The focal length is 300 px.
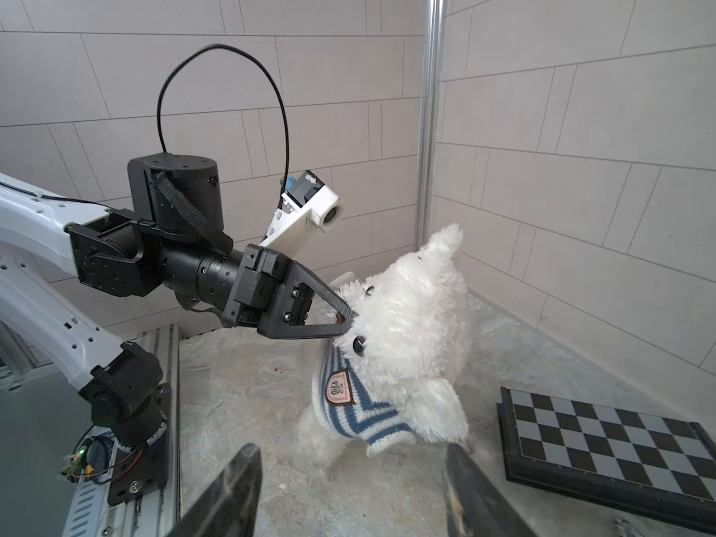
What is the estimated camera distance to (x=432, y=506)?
1.232 ft

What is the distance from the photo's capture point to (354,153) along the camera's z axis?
0.812m

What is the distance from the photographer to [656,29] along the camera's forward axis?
1.508 feet

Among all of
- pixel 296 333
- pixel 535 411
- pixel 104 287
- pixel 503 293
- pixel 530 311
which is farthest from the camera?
pixel 503 293

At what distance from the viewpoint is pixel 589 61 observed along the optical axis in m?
0.531

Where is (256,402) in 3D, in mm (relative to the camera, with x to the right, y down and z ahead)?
(-184, 227, 523)

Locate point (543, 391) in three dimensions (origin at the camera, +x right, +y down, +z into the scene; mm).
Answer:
(322, 202, 528)

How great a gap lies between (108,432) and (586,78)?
3.168 feet

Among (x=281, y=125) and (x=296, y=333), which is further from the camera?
(x=281, y=125)

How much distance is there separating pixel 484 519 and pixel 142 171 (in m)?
0.306

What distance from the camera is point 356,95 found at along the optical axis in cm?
76.6

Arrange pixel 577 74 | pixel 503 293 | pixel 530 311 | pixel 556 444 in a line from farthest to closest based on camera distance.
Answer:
pixel 503 293 > pixel 530 311 > pixel 577 74 > pixel 556 444

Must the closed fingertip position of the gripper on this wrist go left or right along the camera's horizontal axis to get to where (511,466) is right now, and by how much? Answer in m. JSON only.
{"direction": "right", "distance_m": 0.210}

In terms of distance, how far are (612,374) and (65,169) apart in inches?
42.84

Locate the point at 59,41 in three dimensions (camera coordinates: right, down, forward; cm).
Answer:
(-50.3, -35.7, 51.2)

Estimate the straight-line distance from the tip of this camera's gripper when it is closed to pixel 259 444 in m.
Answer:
0.442

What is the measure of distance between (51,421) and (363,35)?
962 millimetres

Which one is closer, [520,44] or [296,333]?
[296,333]

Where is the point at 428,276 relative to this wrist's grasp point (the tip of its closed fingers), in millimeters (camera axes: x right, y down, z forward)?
(61, -49, 154)

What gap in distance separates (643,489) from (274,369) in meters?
0.561

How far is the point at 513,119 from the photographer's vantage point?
66.2 cm

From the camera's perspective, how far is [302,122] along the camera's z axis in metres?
0.730

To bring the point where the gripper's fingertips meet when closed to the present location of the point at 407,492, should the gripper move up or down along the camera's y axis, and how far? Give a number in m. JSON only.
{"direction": "down", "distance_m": 0.224}

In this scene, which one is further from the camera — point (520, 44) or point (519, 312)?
point (519, 312)

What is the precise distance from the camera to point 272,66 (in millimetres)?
668

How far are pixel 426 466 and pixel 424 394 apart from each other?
269mm

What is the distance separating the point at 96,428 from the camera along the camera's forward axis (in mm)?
475
